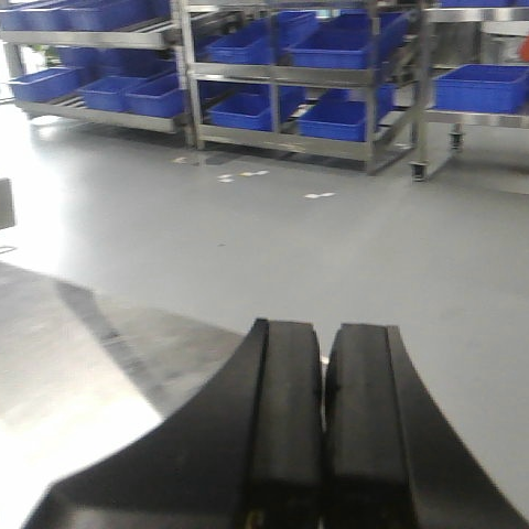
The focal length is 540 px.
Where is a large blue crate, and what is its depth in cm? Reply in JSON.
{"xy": [475, 87], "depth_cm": 258.6}
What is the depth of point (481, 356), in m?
1.538
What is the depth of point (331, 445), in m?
0.083
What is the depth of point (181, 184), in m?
2.863
